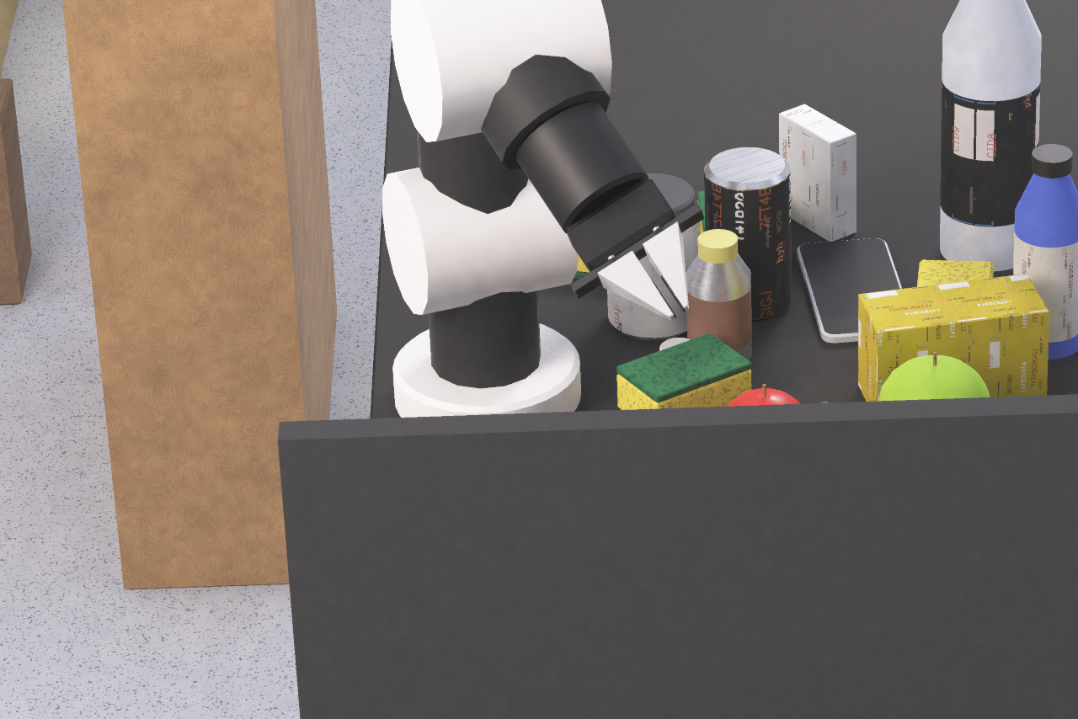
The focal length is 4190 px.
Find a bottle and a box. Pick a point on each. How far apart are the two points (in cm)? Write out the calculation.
Bottle: at (720, 292), depth ≈ 314.3 cm
Box: at (960, 330), depth ≈ 307.2 cm
Offset across the image ≈ 17.5 cm
Depth offset = 314.3 − 307.2 = 7.1 cm
Total distance = √(offset across the image² + depth offset²) = √(17.5² + 7.1²) = 18.9 cm
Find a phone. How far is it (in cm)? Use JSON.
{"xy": [844, 281], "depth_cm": 327.0}
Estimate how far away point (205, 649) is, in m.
4.48
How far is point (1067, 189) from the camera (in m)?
3.12
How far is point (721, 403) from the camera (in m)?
3.11
